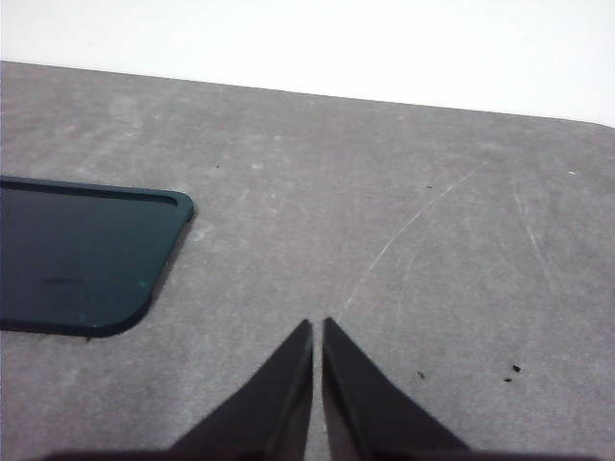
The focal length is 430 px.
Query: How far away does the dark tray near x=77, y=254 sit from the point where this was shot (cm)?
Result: 30.8 cm
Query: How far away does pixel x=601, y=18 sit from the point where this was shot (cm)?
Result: 60.5 cm
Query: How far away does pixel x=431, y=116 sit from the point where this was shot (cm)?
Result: 65.1 cm
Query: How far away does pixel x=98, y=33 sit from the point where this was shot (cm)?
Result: 63.0 cm
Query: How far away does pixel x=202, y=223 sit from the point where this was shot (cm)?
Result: 36.1 cm
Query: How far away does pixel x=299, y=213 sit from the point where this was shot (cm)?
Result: 38.8 cm
